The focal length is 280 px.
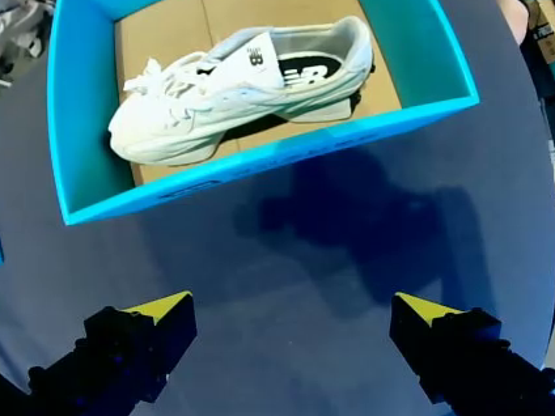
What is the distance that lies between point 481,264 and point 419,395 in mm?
250

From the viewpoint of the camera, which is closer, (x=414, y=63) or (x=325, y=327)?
(x=414, y=63)

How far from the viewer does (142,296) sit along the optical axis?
0.339 metres

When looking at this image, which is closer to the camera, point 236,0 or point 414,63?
point 414,63

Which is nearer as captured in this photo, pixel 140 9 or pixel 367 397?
pixel 140 9

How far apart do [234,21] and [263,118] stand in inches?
5.73

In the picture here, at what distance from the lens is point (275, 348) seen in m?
0.341

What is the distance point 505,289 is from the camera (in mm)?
329

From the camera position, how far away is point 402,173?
317 mm

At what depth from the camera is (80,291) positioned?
342mm

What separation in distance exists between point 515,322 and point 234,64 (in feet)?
1.953

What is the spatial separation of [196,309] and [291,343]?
0.134 meters

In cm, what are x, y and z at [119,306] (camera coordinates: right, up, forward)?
(-23.6, -14.8, 34.3)

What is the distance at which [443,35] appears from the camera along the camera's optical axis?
176mm

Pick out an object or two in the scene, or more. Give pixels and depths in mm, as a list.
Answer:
- white sneaker (237, 86): 193 mm

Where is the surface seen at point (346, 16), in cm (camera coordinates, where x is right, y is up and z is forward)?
(8.9, 25.7, 29.5)

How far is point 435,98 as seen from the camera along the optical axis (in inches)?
9.00

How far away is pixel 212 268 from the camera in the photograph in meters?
0.332
